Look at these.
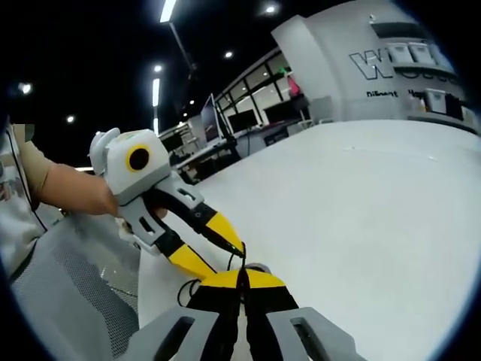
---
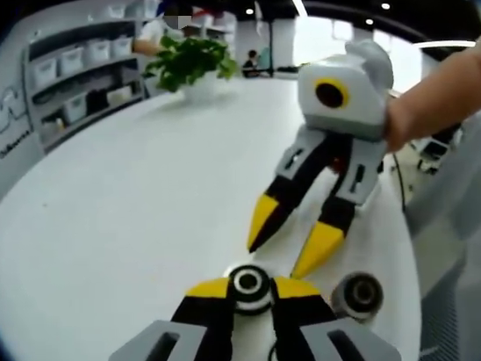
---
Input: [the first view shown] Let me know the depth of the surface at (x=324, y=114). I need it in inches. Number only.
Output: 69.3
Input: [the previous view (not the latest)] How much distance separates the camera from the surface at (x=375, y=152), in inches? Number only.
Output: 11.1
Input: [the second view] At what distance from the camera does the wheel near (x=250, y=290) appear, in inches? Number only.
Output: 4.3
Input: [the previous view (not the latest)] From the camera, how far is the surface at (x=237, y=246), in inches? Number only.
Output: 5.4
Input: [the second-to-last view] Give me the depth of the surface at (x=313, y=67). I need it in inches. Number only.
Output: 57.7
